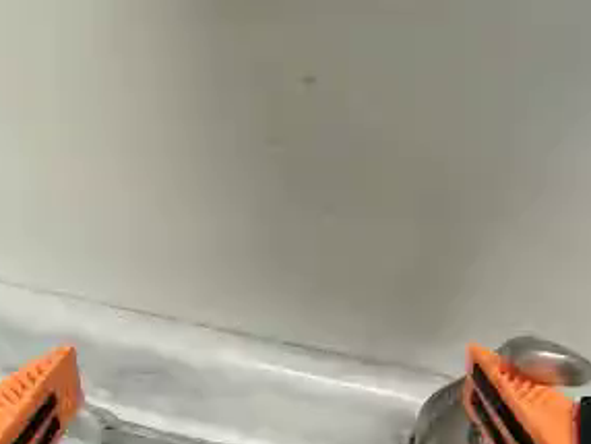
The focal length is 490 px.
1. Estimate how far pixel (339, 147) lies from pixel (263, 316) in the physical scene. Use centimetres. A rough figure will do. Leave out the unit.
15
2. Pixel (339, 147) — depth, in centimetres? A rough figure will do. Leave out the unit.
28
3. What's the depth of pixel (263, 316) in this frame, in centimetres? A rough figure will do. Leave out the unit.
36
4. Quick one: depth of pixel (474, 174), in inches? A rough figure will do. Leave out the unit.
11
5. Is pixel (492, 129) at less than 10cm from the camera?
No.
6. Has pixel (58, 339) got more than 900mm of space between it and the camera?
No.
